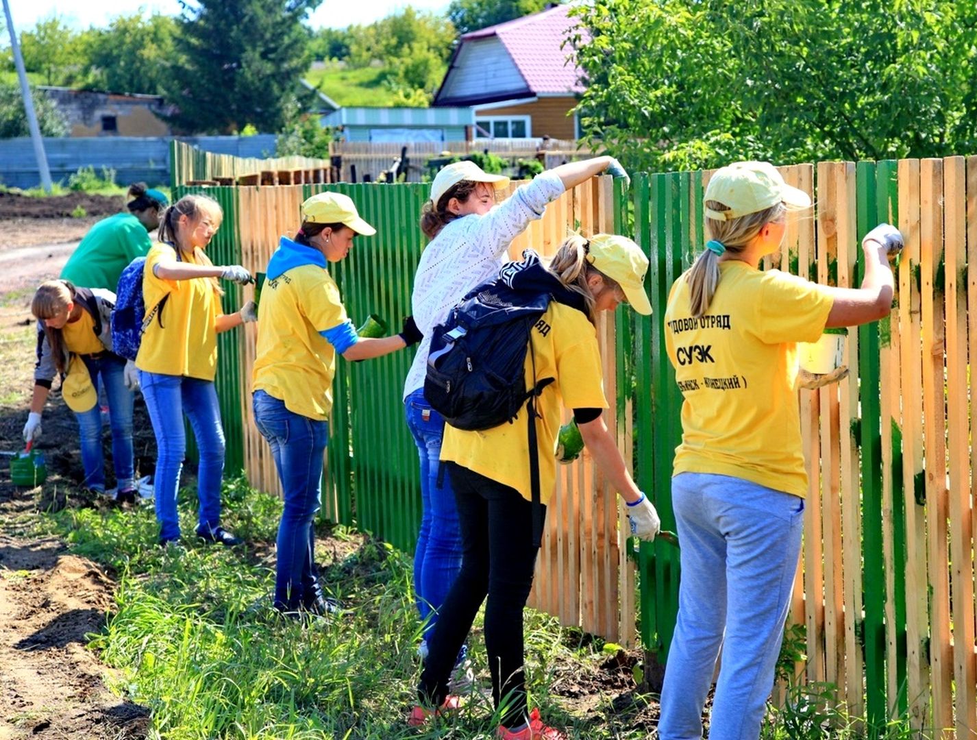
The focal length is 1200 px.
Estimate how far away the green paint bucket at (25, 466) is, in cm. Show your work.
Edge pixels: (28, 446), (28, 487)
Physical size ≈ 26.9 cm
Size in the image = 487 - 446 = 41 px
Depth = focal length × physical size / size in the image = 1200 × 26.9 / 41 = 787.3 cm
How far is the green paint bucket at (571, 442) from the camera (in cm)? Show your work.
Edge pixels: (572, 420), (568, 463)
Physical size ≈ 14.4 cm
Size in the image = √((572 - 568)² + (463 - 420)²) = 43 px
Depth = focal length × physical size / size in the image = 1200 × 14.4 / 43 = 401.9 cm
